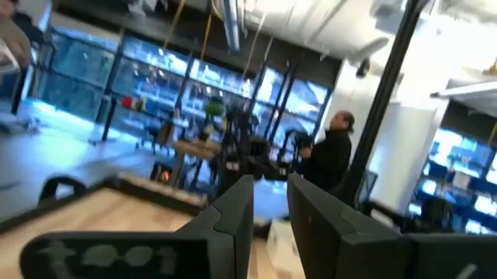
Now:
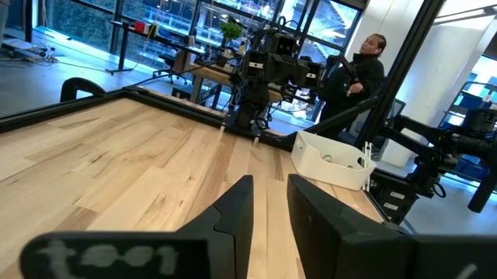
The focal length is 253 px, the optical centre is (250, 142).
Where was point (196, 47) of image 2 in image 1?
[180, 120]
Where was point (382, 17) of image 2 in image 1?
[349, 95]
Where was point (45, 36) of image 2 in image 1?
[32, 108]
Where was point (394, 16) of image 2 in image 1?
[359, 95]
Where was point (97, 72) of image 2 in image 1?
[79, 143]
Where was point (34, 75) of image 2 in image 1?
[11, 147]
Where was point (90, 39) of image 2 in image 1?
[77, 108]
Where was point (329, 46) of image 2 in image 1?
[305, 119]
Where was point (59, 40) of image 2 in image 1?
[45, 111]
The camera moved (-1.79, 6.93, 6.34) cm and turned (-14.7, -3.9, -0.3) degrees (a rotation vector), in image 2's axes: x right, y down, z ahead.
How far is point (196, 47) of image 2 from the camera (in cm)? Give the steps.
Same point in image 1: (180, 120)
Lens distortion: small
With the camera's turn undone = (180, 120) rotated by (14.7, 3.9, 0.3) degrees = (195, 52)
Disparity in y = 52 - 47 = 5 px, too small to triangulate
Depth ≈ 402.7 cm
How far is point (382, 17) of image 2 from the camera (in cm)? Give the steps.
Same point in image 1: (349, 95)
Lens distortion: small
With the camera's turn undone = (349, 95) rotated by (14.7, 3.9, 0.3) degrees = (380, 21)
Disparity in y = 21 - 17 = 4 px, too small to triangulate
Depth ≈ 389.6 cm
